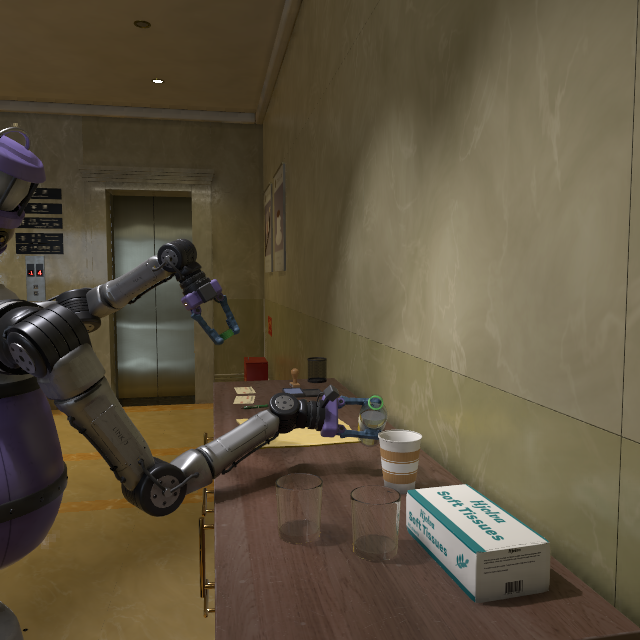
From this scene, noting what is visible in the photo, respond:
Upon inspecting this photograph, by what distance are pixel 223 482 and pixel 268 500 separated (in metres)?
0.143

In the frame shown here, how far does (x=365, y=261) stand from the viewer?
2.012 meters

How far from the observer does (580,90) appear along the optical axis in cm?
83.1

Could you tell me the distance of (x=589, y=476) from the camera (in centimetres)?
82.5

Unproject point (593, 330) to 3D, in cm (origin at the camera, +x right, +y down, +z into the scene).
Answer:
(39.4, 1.5, 81.1)

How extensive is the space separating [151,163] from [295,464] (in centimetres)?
502.2

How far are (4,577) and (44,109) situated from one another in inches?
174.94

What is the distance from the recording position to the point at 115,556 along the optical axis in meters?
2.668

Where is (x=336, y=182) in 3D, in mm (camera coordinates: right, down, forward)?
(72, -600, 2457)

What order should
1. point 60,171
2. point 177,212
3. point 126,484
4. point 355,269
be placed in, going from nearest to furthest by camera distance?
point 126,484
point 355,269
point 60,171
point 177,212

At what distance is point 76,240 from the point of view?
5.581 meters

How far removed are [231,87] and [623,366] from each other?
4.880 metres

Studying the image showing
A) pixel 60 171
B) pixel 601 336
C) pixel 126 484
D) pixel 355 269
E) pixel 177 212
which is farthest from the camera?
pixel 177 212

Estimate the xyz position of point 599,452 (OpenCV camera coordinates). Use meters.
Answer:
(0.399, 0.189, 0.803)

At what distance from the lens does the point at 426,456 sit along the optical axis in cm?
137.2

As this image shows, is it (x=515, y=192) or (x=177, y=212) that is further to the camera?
(x=177, y=212)

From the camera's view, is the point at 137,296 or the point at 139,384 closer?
the point at 137,296

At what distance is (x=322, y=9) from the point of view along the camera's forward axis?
269.9 centimetres

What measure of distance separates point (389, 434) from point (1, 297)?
2.599 feet

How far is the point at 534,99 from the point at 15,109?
568.1cm

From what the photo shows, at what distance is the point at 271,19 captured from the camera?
3.676 metres

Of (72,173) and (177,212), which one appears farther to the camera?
(177,212)

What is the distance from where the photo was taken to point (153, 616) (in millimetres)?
2194
